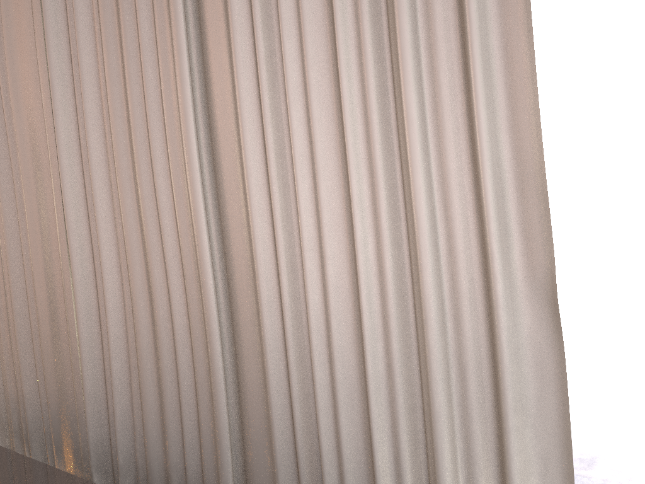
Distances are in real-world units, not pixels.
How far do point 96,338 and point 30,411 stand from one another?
42cm

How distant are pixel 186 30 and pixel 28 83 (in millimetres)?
630

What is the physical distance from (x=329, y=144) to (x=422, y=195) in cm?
20

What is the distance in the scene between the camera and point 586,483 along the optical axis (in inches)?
61.3

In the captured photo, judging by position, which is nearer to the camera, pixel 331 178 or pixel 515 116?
pixel 515 116

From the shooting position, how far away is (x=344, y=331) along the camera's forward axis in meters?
0.96

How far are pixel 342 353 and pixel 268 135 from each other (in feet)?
1.35

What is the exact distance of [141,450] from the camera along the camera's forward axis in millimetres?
1342

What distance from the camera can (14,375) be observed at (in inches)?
66.0

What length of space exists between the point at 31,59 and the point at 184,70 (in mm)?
621

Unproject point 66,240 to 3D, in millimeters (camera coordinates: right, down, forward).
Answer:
(-668, 68, 1455)

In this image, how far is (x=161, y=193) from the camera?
122cm

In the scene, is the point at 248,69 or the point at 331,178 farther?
the point at 248,69

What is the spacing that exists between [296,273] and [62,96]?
0.81 m

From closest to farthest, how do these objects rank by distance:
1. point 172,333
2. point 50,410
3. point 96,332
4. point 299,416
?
point 299,416 → point 172,333 → point 96,332 → point 50,410

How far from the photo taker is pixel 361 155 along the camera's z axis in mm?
920

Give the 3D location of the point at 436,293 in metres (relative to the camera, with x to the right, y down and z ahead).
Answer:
(0.17, 0.12, 0.85)

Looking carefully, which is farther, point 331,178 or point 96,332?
point 96,332

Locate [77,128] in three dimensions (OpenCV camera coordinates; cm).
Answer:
(-62, -22, 142)

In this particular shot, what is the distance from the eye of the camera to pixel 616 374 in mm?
2342

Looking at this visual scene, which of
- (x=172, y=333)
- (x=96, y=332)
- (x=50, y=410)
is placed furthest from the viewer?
(x=50, y=410)

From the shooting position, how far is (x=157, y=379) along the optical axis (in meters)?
1.29

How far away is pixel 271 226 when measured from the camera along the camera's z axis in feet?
3.47
